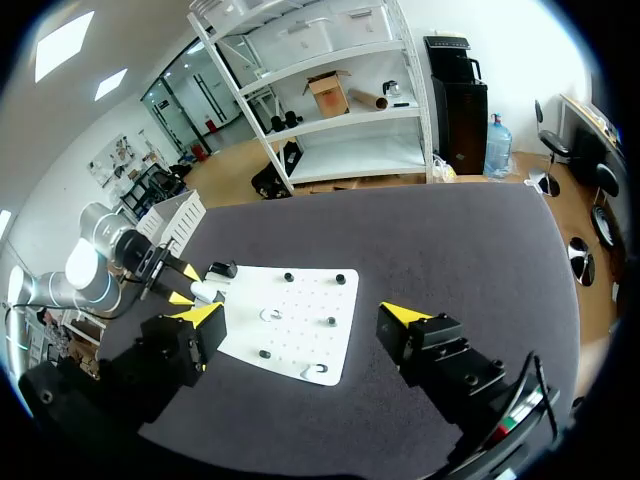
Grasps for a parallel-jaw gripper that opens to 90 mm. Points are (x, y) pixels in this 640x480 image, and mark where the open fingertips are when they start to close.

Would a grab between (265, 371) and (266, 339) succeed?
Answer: Yes

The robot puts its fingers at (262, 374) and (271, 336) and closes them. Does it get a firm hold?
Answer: Yes

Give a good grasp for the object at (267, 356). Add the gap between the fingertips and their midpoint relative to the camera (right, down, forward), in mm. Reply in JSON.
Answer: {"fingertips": [[265, 366], [269, 344]], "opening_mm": 32, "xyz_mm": [-53, 163, 244]}

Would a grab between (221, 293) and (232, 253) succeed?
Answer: No

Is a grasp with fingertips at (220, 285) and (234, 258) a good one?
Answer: Yes

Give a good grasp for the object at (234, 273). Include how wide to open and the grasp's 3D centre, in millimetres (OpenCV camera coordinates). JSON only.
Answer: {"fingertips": [[220, 285], [234, 258]], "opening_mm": 60, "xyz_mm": [-148, 72, 368]}

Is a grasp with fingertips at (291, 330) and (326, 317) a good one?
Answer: No

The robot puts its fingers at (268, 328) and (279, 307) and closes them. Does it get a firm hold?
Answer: Yes

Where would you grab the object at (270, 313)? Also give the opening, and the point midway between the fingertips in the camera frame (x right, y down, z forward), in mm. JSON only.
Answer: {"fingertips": [[271, 334], [279, 302]], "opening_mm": 49, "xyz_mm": [-44, 117, 272]}

